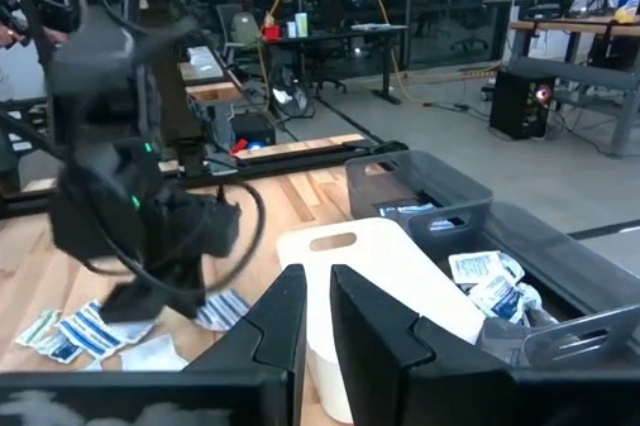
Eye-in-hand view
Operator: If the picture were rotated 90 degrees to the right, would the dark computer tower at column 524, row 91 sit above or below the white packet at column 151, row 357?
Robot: below
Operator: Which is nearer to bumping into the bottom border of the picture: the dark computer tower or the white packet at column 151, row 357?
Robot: the white packet
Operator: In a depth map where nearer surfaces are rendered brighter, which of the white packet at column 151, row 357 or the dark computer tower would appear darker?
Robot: the dark computer tower
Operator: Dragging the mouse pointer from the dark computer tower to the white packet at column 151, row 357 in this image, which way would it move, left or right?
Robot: left
